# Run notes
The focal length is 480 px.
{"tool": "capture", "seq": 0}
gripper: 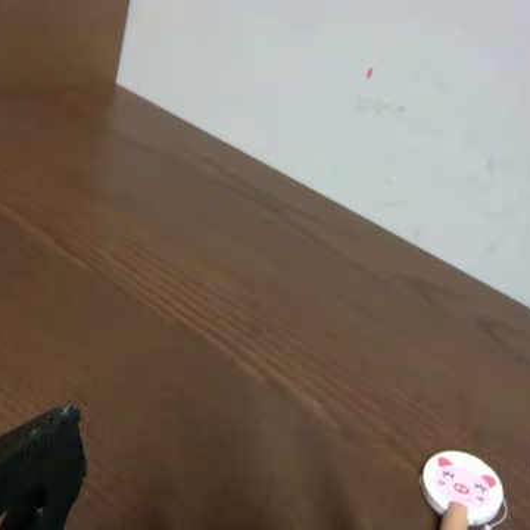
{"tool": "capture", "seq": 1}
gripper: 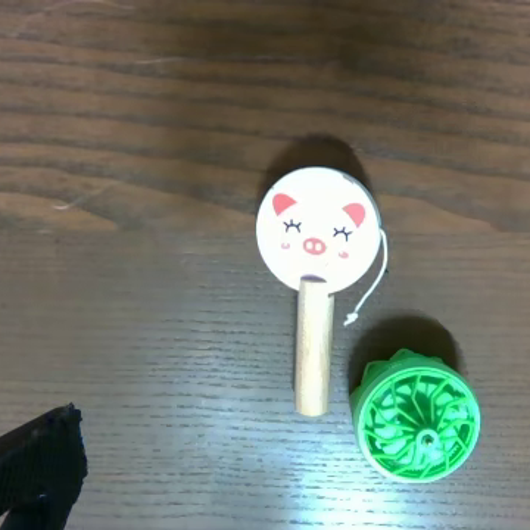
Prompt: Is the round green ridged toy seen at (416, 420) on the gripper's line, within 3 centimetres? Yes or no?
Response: No

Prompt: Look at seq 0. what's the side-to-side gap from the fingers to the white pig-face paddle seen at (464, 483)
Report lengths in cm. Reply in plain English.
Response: Just about 10.4 centimetres right.

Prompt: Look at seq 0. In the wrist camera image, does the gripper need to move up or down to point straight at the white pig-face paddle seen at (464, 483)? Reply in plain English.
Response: Down, in the camera frame.

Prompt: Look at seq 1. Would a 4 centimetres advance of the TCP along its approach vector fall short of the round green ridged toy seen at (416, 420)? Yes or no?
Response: Yes

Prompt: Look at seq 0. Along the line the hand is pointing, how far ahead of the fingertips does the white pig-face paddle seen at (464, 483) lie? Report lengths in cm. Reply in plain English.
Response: The white pig-face paddle seen at (464, 483) is 14.4 centimetres ahead.

